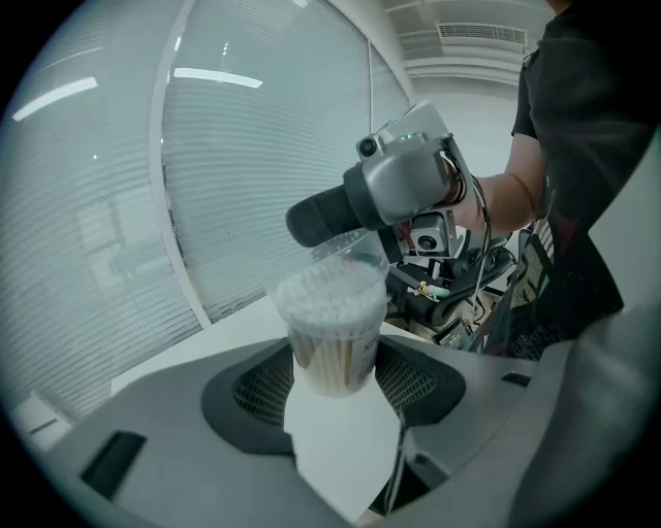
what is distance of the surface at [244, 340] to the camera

381 mm

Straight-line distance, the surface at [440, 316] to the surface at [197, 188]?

1338 mm

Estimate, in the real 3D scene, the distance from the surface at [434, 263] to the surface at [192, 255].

1544 mm

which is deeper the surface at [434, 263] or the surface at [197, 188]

the surface at [434, 263]

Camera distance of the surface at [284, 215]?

564 mm

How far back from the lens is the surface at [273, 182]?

487 mm

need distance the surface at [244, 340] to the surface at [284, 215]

448 mm

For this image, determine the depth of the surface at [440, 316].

879 mm

